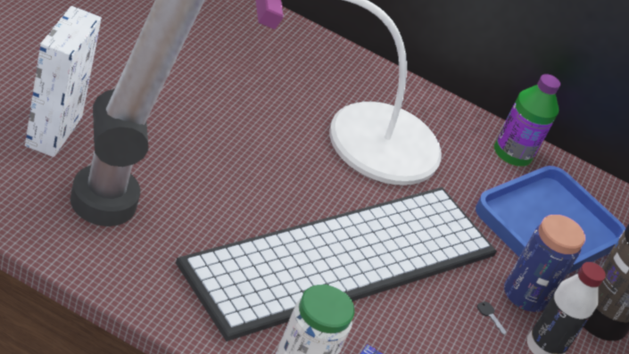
the jar @ column 544, row 263 observed depth - 1.51 meters
distance from camera to the box @ column 62, row 80 - 1.45 meters
estimated 3D distance, the keyboard @ column 333, row 256 to the jar @ column 544, row 263 - 0.27 meters
the keyboard @ column 333, row 256 range from camera - 1.52 meters
the bottle @ column 528, row 122 distance to camera - 1.74 meters
measured distance the surface at column 356, row 274 to the box @ column 62, row 80 - 0.44 meters
